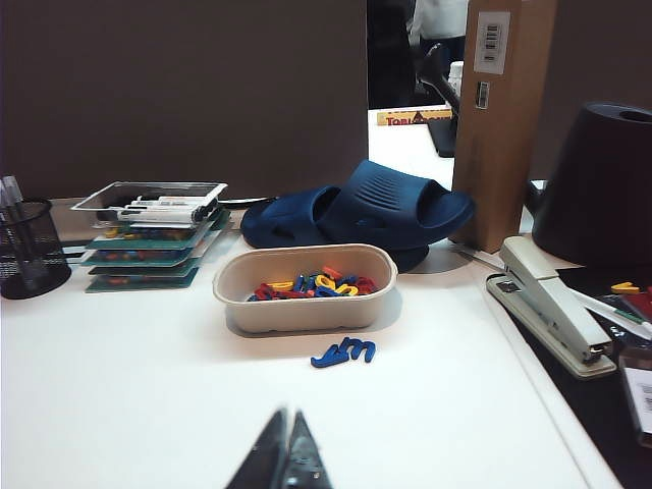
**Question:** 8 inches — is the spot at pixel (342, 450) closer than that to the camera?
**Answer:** No.

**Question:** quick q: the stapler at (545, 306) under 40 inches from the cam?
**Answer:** Yes.

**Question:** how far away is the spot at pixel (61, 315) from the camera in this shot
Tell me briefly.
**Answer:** I'd estimate 20.9 inches.

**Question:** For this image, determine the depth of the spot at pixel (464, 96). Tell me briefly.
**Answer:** Depth: 21.6 inches.

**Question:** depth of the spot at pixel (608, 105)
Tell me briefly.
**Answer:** It's about 21.7 inches away.

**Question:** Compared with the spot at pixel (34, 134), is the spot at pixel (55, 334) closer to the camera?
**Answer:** Yes.

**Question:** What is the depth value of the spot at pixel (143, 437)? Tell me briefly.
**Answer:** Maybe 14.6 inches.

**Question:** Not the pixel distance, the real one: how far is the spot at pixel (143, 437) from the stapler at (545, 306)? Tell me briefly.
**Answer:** The distance is about 14.6 inches.

